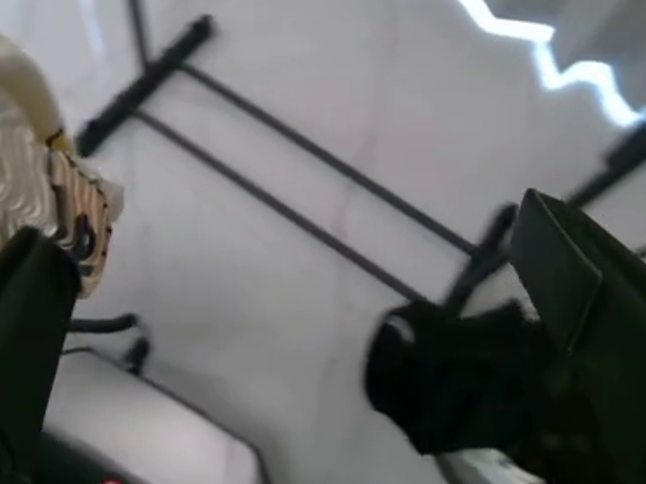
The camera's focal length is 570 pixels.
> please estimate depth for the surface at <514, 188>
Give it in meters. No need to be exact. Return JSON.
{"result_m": 1.14}
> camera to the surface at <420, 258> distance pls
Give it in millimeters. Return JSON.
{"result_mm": 1061}
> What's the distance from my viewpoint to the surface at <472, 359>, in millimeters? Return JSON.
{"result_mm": 486}
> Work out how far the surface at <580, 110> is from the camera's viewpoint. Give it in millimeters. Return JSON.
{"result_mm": 1218}
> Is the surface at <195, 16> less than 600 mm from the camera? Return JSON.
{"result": false}
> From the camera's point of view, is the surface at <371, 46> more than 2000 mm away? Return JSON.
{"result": false}
